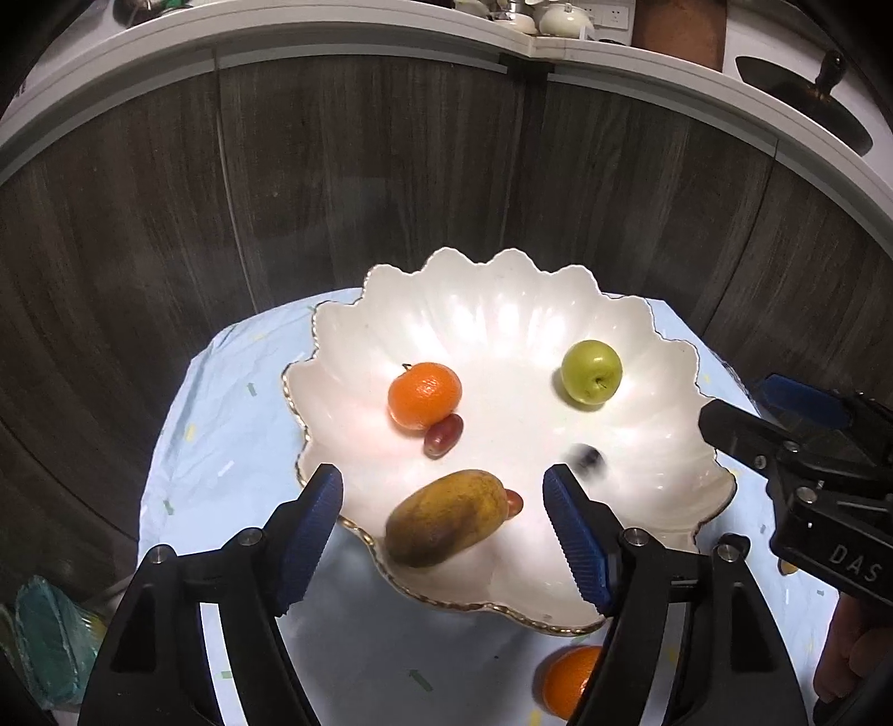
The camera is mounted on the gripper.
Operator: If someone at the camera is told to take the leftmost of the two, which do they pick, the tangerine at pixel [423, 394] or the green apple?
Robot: the tangerine
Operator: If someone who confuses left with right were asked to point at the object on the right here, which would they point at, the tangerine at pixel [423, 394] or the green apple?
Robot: the tangerine
